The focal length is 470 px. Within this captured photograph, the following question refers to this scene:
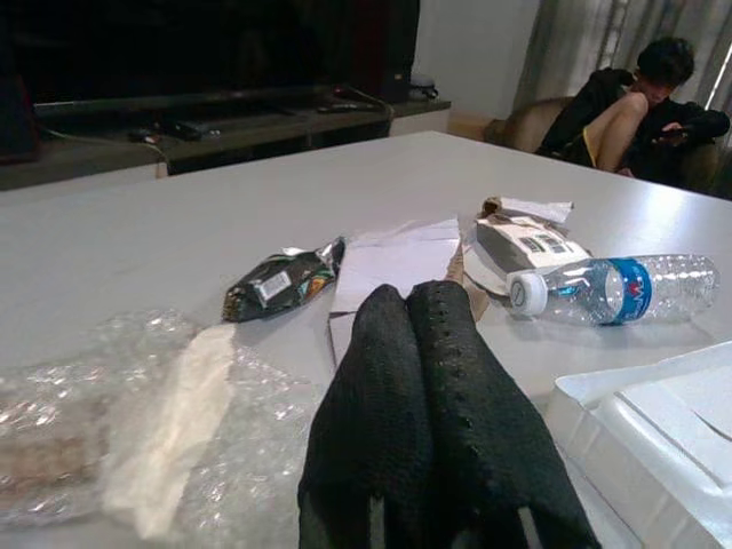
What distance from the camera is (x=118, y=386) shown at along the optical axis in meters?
0.19

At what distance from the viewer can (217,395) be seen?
0.21 meters

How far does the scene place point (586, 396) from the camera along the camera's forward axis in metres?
0.23

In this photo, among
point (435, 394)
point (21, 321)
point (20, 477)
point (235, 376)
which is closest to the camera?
point (435, 394)

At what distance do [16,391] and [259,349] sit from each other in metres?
0.13

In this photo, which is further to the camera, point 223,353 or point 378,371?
point 223,353

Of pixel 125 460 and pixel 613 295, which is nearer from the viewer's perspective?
pixel 125 460

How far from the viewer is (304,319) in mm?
320

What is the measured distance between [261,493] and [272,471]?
11 millimetres

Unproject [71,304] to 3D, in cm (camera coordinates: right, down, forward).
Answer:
(-20.3, 1.9, 31.4)

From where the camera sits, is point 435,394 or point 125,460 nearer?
point 435,394

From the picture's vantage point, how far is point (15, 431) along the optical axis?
168 millimetres

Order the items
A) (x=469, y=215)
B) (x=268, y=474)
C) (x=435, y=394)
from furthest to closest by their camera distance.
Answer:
(x=469, y=215)
(x=268, y=474)
(x=435, y=394)

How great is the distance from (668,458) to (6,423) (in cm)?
26.0

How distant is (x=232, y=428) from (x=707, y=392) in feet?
0.78

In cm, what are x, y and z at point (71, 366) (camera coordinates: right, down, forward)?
(-13.2, 4.0, 20.4)

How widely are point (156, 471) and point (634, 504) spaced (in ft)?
0.64

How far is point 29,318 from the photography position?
297 millimetres

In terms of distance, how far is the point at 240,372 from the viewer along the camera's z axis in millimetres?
249

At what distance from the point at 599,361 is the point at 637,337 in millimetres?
52

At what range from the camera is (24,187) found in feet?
2.75

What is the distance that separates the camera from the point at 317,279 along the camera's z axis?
0.34m

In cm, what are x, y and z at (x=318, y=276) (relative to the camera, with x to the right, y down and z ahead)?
(-3.7, 0.0, 34.0)
